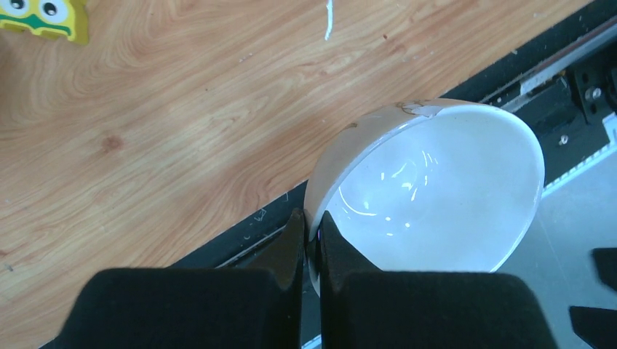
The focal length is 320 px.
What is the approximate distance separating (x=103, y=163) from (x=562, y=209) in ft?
1.541

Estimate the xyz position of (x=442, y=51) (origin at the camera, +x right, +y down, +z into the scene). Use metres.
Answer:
(0.118, -0.116, 0.288)

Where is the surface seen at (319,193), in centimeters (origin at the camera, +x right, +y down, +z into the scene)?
(0.2, 0.6, 12.0)

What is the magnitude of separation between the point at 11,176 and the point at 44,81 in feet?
0.267

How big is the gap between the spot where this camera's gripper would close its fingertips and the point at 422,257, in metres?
0.076

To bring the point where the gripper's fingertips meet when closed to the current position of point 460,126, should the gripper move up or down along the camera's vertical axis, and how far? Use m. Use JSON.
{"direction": "up", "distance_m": 0.043}

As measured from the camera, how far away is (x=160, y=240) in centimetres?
28.1

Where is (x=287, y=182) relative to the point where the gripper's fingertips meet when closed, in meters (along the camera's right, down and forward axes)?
(-0.023, -0.014, 0.140)

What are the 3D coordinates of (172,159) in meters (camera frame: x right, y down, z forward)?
(-0.120, -0.015, 0.267)

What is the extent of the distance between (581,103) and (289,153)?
306mm

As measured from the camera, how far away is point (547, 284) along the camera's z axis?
1.221ft

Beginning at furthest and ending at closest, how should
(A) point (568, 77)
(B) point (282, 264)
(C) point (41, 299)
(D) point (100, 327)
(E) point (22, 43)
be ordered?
1. (A) point (568, 77)
2. (C) point (41, 299)
3. (E) point (22, 43)
4. (B) point (282, 264)
5. (D) point (100, 327)

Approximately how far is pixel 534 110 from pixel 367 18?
20.1cm

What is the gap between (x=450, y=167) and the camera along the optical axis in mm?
172

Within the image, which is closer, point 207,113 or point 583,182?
point 207,113

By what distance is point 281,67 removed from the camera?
26.6cm

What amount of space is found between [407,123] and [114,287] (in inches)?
3.91

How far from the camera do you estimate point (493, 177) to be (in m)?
0.160

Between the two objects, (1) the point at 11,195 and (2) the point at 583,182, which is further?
(2) the point at 583,182

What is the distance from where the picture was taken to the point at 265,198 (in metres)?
0.289

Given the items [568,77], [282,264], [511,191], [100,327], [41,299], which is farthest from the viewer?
[568,77]

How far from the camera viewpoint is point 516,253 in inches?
13.96

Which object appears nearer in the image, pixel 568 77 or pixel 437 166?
pixel 437 166

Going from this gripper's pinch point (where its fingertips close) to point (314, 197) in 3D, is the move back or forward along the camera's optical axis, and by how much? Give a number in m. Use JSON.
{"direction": "back", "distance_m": 0.025}

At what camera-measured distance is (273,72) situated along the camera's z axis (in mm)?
266

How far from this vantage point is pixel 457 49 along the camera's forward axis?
0.953ft

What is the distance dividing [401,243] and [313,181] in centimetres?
8.3
